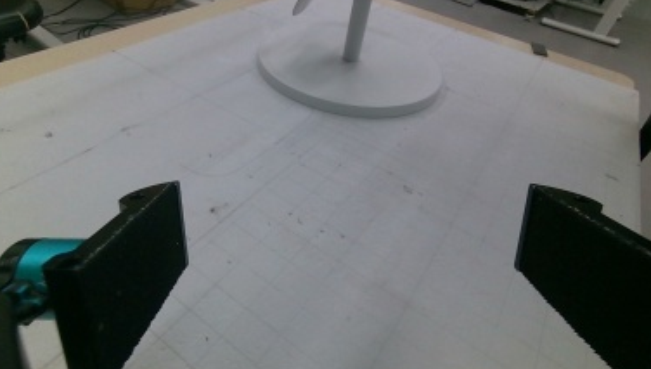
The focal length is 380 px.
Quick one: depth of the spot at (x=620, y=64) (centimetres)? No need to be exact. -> 228 centimetres
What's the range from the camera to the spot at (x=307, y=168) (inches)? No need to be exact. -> 12 inches
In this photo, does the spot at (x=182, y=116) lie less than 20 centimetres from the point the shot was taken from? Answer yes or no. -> no
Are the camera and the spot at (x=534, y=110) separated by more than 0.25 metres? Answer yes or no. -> yes
